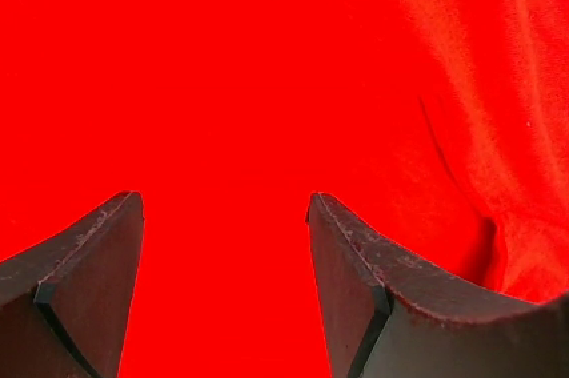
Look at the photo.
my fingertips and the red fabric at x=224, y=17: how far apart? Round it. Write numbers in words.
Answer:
Ten centimetres
